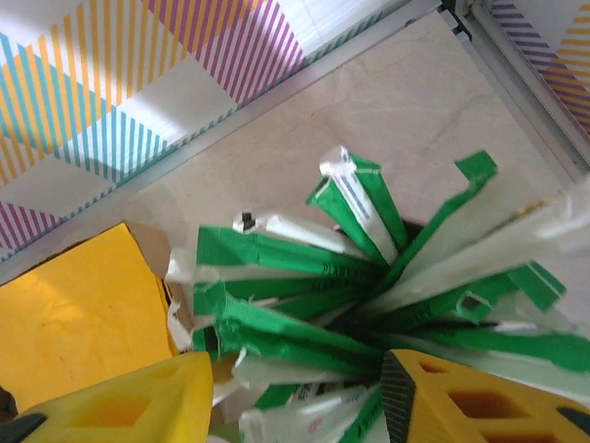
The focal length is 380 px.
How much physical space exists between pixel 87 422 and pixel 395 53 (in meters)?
0.379

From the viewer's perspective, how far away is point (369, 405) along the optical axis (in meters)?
0.162

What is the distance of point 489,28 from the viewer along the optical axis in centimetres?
38.2

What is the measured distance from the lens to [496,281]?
12.3 cm

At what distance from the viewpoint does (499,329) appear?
0.136 m

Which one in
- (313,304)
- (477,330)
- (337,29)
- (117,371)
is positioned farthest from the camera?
(337,29)

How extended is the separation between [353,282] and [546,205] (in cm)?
13.0

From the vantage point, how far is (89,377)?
0.358 metres

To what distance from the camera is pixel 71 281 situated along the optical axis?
369 mm

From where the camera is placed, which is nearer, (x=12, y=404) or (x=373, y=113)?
(x=373, y=113)

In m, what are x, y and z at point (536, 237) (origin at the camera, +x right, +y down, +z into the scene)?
(0.060, 0.004, 0.095)

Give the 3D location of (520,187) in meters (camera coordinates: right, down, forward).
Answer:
(0.065, -0.010, 0.110)

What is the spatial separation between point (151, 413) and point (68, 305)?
37.1cm

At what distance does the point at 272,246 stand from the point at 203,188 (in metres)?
0.269

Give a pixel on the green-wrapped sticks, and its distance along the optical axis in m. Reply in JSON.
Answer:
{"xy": [374, 285], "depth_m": 0.224}

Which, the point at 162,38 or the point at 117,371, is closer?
the point at 162,38

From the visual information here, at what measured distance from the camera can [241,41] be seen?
0.351m

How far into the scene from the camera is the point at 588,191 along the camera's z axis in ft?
0.260
